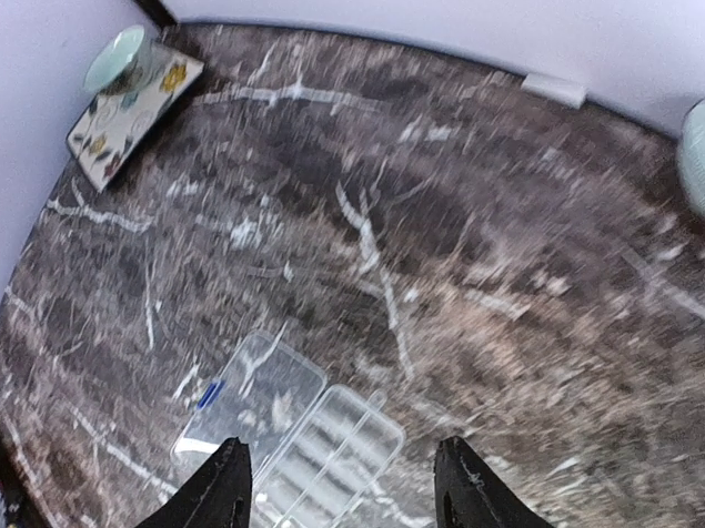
the point at [234, 207] vs the point at [350, 416] farther: The point at [234, 207].
the point at [424, 456] depth from viewpoint: 23.8 cm.
distance from the point at [328, 301] to the point at [338, 134]: 15.3 cm.
